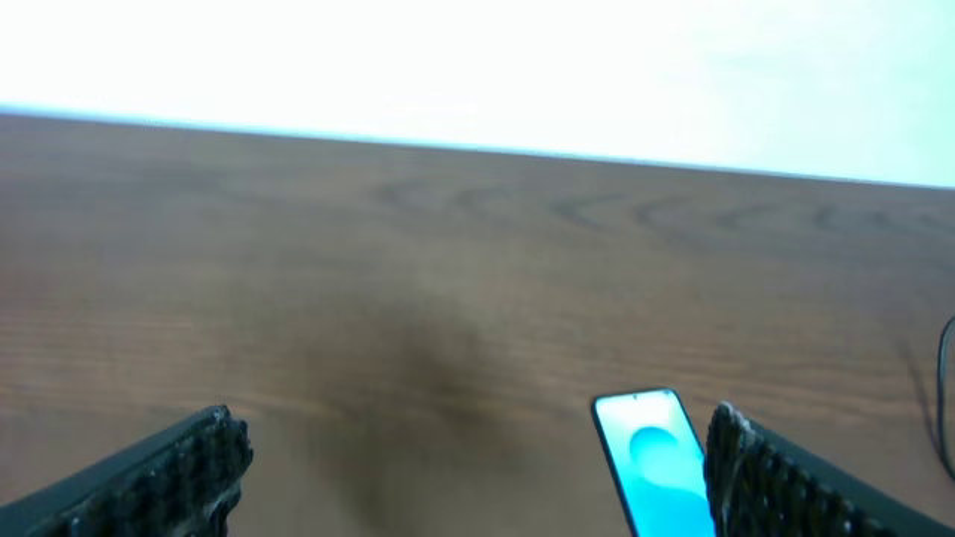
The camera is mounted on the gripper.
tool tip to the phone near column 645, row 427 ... 31.9 cm
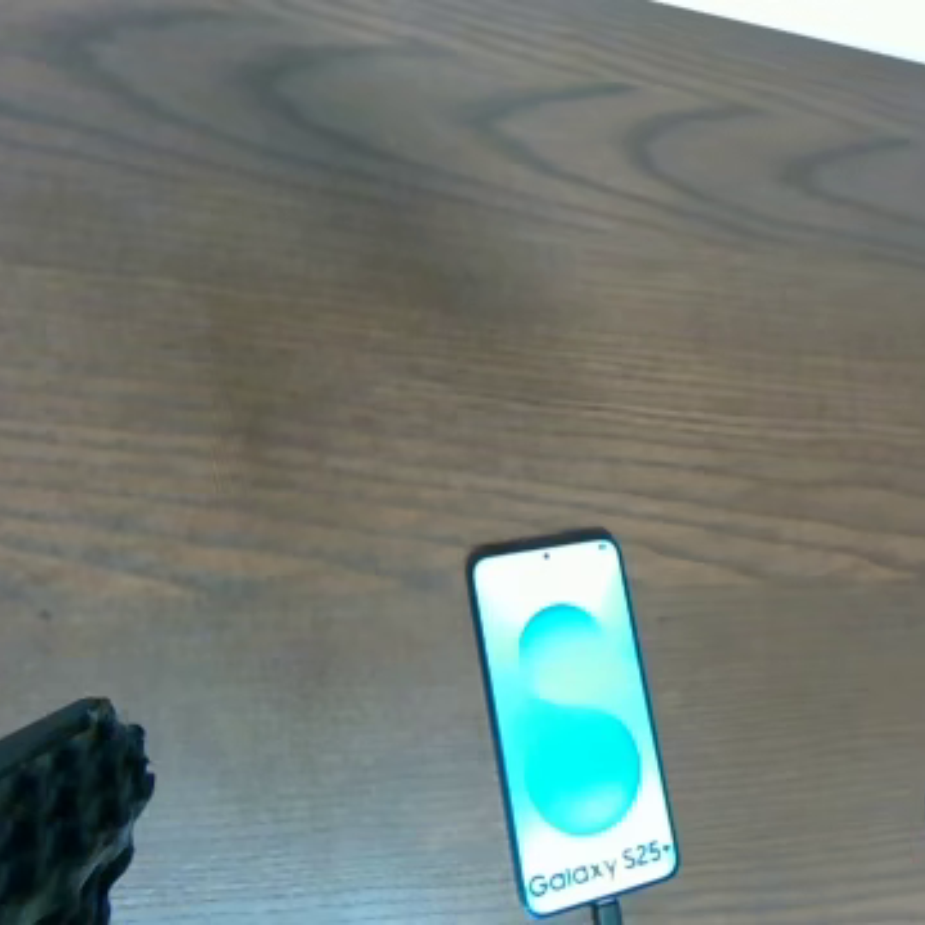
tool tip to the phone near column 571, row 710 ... 29.2 cm
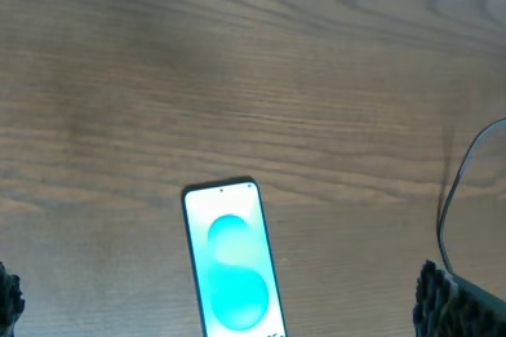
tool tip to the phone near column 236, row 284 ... 29.4 cm
